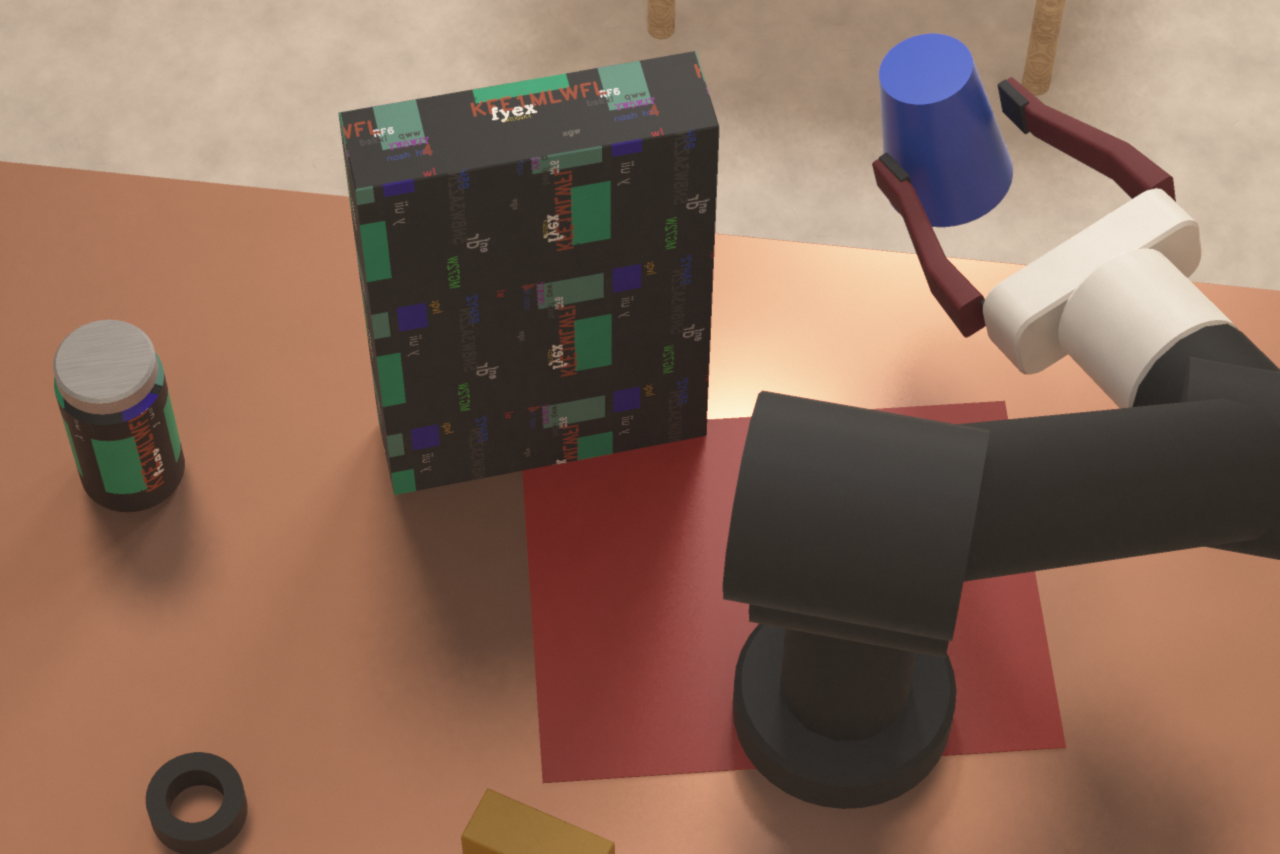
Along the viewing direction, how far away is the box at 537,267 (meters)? About 1.56 m.
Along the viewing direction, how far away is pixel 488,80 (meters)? About 2.88 m.
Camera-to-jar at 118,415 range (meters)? About 1.63 m.
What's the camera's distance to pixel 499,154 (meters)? About 1.49 m.
